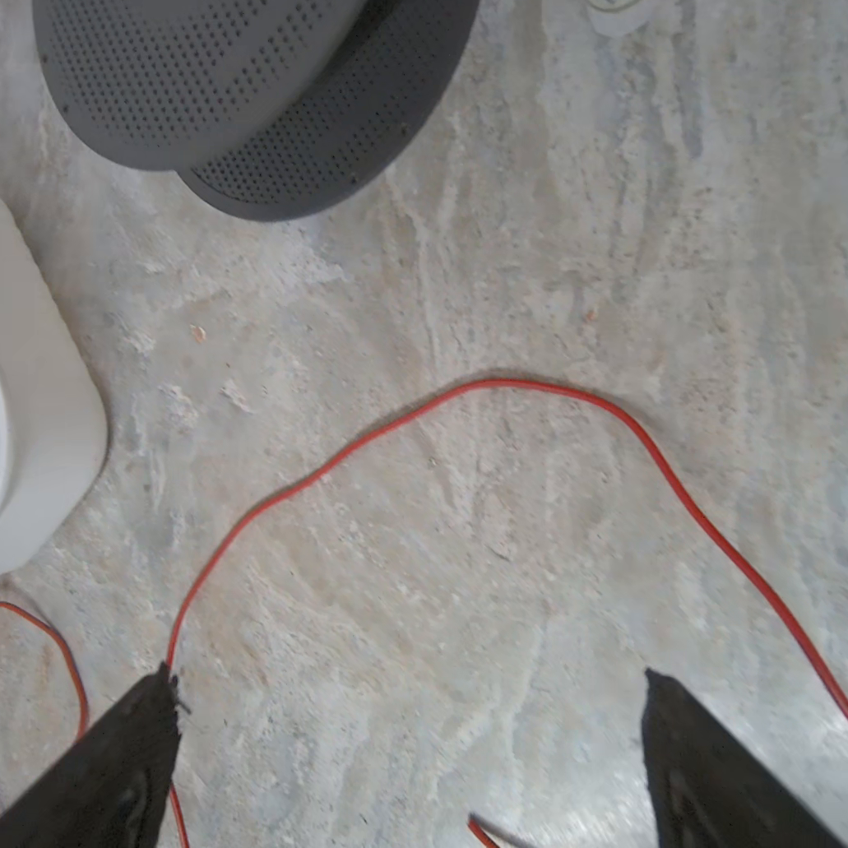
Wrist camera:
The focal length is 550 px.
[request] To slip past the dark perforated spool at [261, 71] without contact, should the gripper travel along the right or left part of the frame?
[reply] Right.
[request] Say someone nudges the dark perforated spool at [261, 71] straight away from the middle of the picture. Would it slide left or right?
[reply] Left.
